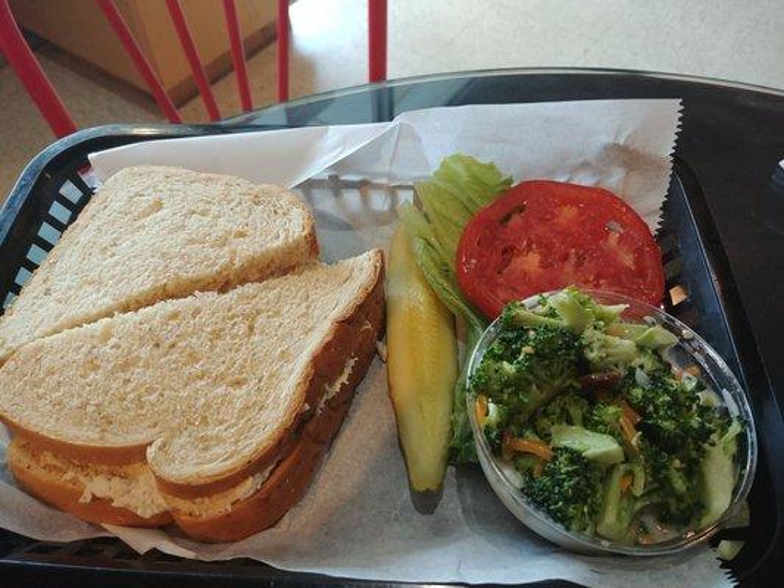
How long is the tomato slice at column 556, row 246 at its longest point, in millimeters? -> It's about 84 millimeters long.
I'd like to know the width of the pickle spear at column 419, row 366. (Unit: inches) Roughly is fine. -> About 1 inch across.
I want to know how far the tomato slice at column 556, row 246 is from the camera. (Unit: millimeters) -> Close to 471 millimeters.
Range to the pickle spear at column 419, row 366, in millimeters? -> The pickle spear at column 419, row 366 sits about 451 millimeters away.
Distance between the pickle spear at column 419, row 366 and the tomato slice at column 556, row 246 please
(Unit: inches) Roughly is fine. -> I'd say 3 inches.
